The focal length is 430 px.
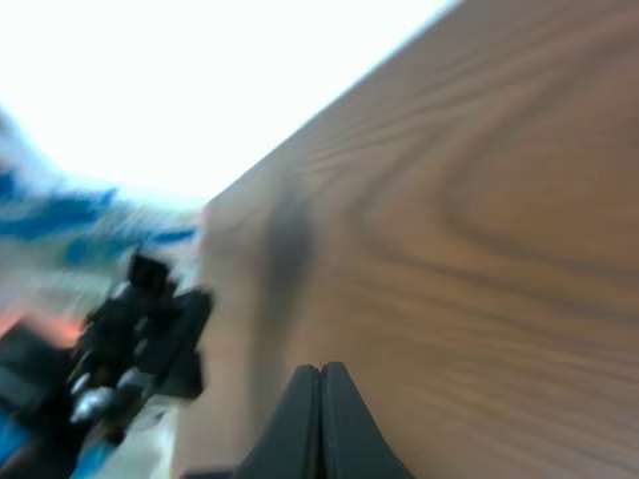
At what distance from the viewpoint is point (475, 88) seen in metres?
0.195

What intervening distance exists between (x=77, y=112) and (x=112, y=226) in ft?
1.167

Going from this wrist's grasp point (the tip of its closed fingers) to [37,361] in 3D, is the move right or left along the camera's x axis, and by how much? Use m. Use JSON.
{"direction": "left", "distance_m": 0.239}

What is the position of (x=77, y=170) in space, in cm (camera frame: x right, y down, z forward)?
(-57.6, -16.4, 101.6)

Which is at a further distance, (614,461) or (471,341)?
(471,341)

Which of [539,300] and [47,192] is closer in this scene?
[539,300]

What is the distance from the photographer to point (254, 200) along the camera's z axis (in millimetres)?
550

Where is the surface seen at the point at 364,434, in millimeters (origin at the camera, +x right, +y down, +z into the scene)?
(7, 28, 63)

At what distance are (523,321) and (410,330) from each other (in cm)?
6.8

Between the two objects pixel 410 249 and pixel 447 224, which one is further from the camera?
pixel 410 249

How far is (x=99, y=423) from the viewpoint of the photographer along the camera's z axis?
362mm

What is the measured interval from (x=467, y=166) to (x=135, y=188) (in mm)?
1021

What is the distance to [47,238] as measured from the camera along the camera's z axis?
99.0cm

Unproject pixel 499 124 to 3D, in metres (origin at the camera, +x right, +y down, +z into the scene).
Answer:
(0.075, -0.048, 0.179)

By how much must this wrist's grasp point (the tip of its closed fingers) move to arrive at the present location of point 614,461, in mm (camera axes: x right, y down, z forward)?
(84, 28, 26)

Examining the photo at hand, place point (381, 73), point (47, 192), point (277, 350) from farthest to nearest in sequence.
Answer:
point (47, 192), point (277, 350), point (381, 73)

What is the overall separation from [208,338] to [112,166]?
1.680 feet

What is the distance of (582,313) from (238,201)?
548 mm

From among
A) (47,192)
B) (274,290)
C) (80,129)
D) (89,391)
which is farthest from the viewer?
(47,192)

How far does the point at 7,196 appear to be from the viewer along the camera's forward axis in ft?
3.139

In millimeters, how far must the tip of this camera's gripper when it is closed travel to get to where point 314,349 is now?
227

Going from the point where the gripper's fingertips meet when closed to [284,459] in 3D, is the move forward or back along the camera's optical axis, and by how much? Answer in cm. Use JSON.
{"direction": "back", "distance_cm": 3.8}

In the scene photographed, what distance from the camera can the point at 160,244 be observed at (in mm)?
1092

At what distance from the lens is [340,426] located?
0.216ft

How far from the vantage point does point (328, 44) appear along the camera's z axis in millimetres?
300

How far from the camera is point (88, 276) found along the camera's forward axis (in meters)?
1.025

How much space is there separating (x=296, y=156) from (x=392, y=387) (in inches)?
10.16
